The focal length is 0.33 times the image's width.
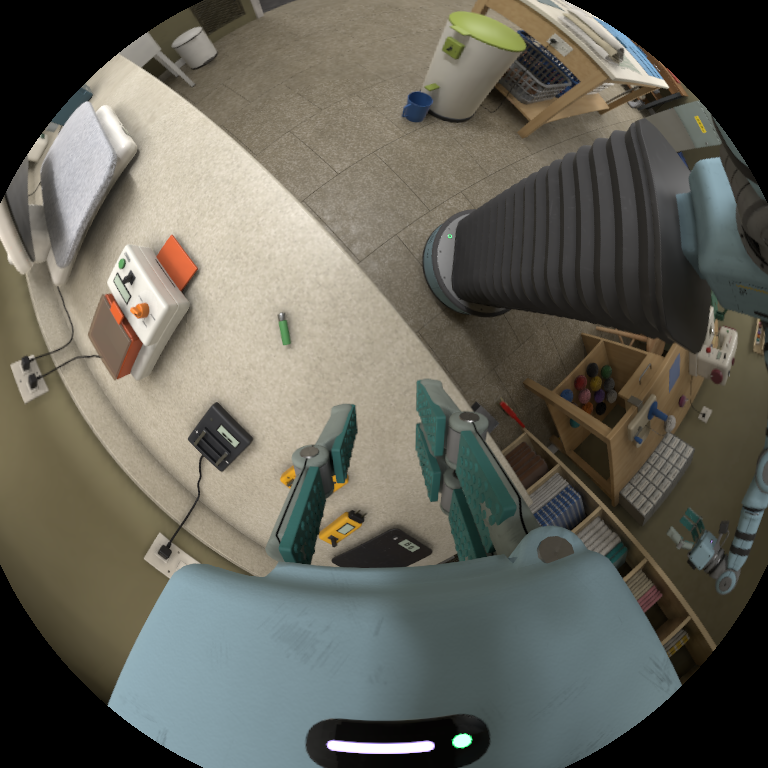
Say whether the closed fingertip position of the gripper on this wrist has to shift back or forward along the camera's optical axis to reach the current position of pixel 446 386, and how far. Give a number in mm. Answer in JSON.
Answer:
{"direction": "forward", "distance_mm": 293}

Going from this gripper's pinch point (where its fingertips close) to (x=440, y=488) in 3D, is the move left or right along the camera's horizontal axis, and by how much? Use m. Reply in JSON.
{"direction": "right", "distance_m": 0.025}

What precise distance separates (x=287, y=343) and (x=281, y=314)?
0.045 m

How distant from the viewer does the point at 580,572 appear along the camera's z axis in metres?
0.024

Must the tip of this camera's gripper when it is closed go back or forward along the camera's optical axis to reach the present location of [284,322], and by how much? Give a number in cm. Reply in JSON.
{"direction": "forward", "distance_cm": 22.4}

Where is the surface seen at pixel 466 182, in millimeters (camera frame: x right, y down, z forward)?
(445, -1087, 1030)

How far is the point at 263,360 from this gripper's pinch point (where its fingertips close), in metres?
0.325

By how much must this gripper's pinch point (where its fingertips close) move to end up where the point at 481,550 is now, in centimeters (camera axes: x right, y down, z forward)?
(2.8, 2.5, -6.7)

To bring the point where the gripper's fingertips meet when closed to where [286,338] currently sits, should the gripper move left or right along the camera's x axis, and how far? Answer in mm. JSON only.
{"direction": "left", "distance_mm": 147}

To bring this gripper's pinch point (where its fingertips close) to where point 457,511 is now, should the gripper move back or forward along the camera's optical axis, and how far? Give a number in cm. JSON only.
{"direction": "back", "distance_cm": 4.7}

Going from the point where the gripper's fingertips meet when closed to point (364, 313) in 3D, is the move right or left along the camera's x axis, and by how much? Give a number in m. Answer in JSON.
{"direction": "left", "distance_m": 0.031}

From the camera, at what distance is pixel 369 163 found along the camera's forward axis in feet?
3.175

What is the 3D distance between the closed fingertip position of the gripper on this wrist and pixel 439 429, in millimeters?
39

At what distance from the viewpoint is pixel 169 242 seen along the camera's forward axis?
0.920 ft

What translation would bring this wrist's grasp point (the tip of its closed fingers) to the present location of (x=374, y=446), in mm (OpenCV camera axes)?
(-18, 87, 319)

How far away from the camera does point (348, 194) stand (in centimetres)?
102.3

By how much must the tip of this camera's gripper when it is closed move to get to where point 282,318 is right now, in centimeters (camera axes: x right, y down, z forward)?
(-15.1, -12.1, 22.1)

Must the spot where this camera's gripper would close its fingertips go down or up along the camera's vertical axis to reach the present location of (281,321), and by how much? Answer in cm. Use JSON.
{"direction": "up", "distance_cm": 11.7}
